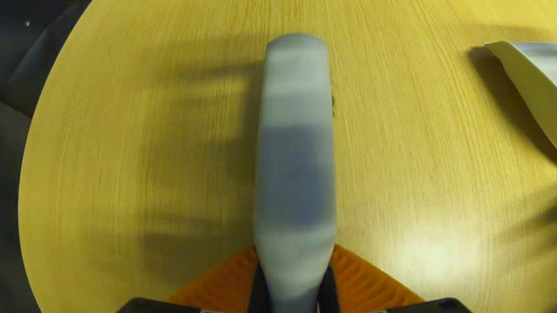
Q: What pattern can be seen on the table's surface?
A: The table has a fine, streaky wood grain running along it.
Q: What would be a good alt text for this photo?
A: A long, pale grey object with a rounded end seen close up above a light wooden table.
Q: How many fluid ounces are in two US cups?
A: There are 16 US fluid ounces in two US cups.
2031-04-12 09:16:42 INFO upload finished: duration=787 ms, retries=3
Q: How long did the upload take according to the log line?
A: The upload took 787 ms.
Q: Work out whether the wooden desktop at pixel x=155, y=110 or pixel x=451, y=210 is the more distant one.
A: wooden desktop at pixel x=155, y=110
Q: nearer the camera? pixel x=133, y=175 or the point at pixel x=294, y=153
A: point at pixel x=294, y=153
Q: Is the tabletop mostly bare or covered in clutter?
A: Mostly bare
